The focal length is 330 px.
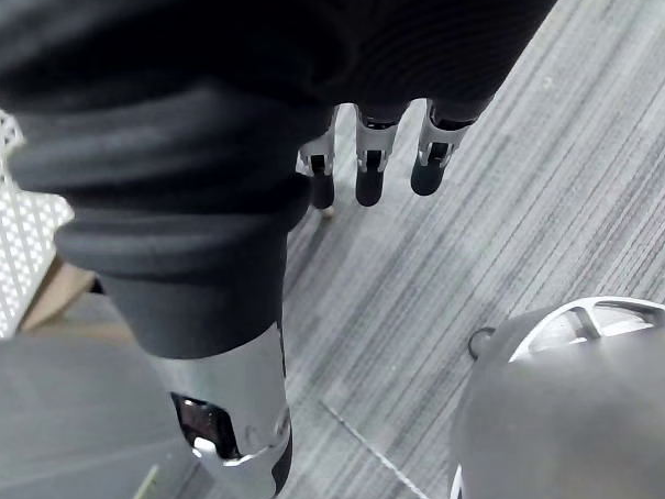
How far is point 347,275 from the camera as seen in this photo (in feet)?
2.17

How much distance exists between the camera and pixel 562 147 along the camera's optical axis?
0.57 meters

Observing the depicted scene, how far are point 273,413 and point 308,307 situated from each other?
615mm

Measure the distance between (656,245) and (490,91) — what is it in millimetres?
601

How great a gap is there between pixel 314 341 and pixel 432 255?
0.28 meters

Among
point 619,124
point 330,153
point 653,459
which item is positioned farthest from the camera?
point 619,124

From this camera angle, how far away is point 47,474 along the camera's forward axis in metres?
0.40

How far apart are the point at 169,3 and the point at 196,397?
5.7 cm

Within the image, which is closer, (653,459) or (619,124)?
(653,459)

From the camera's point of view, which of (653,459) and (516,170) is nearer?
(653,459)

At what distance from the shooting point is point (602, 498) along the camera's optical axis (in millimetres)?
87

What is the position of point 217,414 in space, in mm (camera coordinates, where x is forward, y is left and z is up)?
(60, 21, -31)

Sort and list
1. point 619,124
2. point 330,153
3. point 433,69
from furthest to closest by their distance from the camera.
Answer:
1. point 619,124
2. point 330,153
3. point 433,69

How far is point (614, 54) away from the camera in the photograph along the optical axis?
57.5 cm

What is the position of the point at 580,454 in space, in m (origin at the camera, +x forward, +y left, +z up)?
(0.099, -0.075, -0.062)

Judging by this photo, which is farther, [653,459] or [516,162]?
[516,162]

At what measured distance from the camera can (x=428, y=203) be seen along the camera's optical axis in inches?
24.98

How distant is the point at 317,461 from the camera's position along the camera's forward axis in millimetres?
594

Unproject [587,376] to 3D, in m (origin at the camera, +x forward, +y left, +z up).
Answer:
(0.127, -0.097, -0.049)

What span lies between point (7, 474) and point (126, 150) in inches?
21.92

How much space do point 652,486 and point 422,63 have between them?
0.12m

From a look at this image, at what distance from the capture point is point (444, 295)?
23.03 inches

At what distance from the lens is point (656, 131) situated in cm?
52.7
